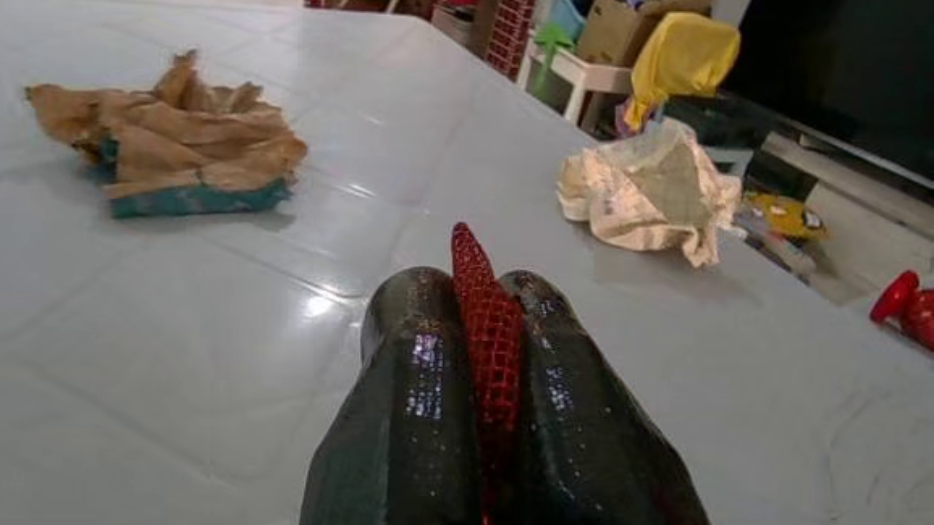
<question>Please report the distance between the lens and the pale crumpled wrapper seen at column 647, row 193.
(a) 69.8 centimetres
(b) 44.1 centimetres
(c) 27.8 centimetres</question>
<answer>b</answer>
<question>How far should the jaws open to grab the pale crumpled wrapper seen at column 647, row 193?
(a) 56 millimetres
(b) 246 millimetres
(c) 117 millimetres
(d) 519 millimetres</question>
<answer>c</answer>
